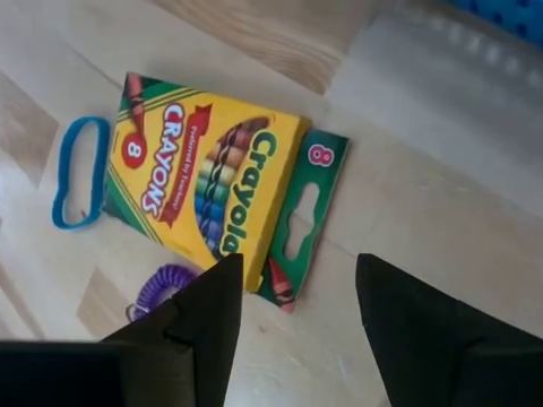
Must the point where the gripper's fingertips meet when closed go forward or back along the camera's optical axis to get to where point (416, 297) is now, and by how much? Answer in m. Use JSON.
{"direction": "back", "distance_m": 0.034}

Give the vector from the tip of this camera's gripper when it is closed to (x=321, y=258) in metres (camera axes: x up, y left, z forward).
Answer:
(-0.002, -0.011, 0.032)

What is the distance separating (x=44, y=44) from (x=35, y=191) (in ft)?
0.31

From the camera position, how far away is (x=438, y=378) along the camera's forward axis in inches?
2.55

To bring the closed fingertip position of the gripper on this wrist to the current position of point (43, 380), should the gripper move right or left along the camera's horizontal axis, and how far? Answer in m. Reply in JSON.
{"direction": "left", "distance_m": 0.031}

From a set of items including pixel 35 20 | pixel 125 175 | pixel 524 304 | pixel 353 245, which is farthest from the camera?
pixel 35 20

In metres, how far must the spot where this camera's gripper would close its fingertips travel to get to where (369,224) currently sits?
0.04

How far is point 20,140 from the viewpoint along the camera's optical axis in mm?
243

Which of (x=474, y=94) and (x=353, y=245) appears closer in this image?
(x=474, y=94)

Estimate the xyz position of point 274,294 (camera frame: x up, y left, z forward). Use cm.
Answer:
(-3.6, -0.1, 14.6)

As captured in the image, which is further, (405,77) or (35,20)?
(35,20)

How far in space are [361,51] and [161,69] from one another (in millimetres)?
99

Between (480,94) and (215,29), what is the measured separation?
0.362 feet

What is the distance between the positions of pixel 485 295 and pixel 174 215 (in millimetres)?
121

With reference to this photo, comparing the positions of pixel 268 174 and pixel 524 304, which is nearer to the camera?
pixel 524 304

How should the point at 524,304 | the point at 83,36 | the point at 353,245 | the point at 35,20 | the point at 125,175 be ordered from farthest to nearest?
the point at 35,20
the point at 83,36
the point at 125,175
the point at 353,245
the point at 524,304

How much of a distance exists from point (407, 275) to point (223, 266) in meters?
0.04

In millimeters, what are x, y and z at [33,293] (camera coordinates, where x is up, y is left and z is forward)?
(-60, 160, 241)

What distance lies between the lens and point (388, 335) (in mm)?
83

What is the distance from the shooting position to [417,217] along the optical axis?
0.12 meters

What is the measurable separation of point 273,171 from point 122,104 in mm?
91

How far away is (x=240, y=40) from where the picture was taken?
0.16m

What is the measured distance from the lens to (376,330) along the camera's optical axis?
0.297 feet

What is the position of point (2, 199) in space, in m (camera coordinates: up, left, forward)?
(0.003, 0.192, 0.257)

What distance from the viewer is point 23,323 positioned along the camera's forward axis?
24.9 centimetres

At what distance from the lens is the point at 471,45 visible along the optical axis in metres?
0.12

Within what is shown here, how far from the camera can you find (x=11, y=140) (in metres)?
0.25
